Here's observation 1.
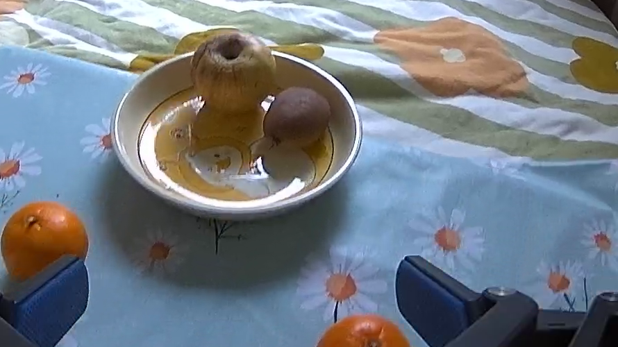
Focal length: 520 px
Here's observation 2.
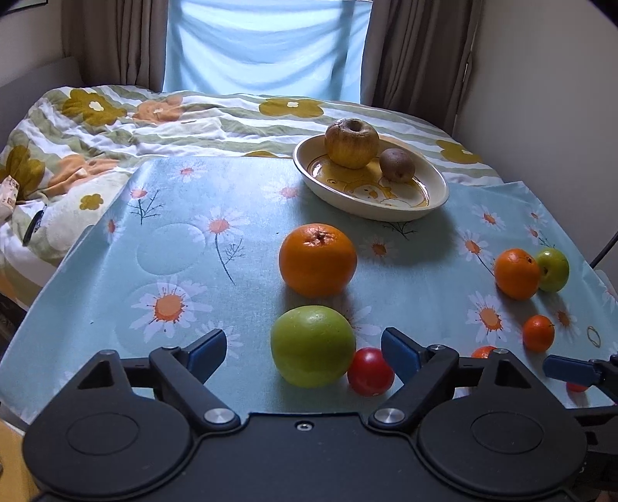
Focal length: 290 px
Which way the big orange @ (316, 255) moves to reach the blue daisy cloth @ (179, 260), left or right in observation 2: left.
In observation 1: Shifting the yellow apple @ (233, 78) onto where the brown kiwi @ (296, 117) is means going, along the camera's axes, 5cm right, 3cm down and 1cm back.
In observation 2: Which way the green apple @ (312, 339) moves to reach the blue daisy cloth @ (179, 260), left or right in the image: left.
